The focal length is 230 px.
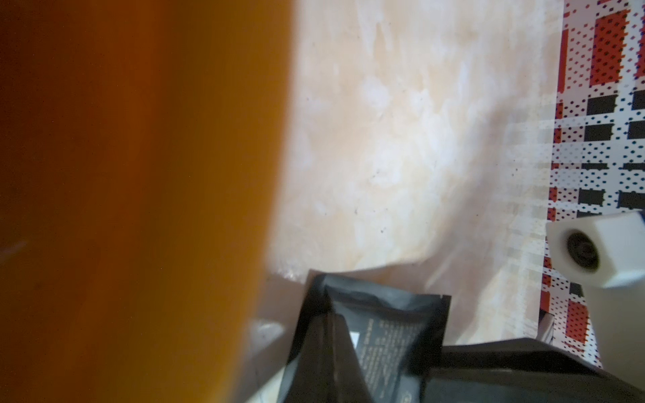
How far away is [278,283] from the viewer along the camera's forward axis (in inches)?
3.31

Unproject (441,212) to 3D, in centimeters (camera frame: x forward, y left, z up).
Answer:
(14.1, -7.3, -0.8)

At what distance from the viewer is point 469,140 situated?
0.494ft

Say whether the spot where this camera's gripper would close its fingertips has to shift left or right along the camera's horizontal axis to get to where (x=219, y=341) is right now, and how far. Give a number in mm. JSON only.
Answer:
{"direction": "left", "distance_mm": 35}

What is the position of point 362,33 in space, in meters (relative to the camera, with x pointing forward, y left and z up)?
(0.091, -0.015, 0.062)

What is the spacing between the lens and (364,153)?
3.92 inches

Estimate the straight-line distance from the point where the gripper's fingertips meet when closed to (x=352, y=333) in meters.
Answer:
0.02

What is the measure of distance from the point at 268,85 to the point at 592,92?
1.321ft

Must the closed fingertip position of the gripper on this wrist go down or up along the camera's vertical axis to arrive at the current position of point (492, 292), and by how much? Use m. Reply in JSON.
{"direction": "down", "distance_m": 0.030}

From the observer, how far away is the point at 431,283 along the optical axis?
14.4 cm

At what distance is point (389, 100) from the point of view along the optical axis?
4.09 inches

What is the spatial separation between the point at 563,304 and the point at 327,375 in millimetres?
490

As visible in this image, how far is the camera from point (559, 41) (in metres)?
0.23

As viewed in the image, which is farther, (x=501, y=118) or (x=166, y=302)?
(x=501, y=118)

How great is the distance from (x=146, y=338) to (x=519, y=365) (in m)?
0.18

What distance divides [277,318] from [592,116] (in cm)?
41.8

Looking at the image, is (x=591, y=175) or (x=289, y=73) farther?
(x=591, y=175)

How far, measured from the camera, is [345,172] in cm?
9.5

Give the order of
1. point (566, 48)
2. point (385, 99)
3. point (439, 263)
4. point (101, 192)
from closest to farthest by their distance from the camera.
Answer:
point (101, 192), point (385, 99), point (439, 263), point (566, 48)

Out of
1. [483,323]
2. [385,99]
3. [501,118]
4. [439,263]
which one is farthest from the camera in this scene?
[483,323]

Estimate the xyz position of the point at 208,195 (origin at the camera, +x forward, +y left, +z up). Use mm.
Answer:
(67, 35, 1)

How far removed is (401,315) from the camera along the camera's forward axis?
11.6cm

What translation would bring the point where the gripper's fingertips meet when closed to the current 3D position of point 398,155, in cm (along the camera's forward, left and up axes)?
(1.7, -3.6, 7.1)

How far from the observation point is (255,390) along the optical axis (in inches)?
3.32

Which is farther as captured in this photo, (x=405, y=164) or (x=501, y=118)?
(x=501, y=118)

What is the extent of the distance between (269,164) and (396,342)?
10.6cm

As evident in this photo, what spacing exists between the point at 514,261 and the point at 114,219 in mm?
306
